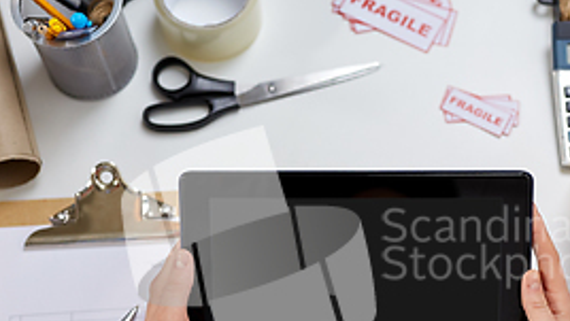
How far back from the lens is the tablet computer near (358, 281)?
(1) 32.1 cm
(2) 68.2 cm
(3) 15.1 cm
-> 2
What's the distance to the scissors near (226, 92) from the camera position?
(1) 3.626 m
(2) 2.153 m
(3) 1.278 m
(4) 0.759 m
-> 4
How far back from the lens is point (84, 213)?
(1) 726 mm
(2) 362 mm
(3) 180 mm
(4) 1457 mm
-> 1
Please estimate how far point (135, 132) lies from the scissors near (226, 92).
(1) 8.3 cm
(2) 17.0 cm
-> 1
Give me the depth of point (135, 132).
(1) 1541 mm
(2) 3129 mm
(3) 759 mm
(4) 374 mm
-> 3
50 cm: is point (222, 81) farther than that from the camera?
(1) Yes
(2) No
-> 1
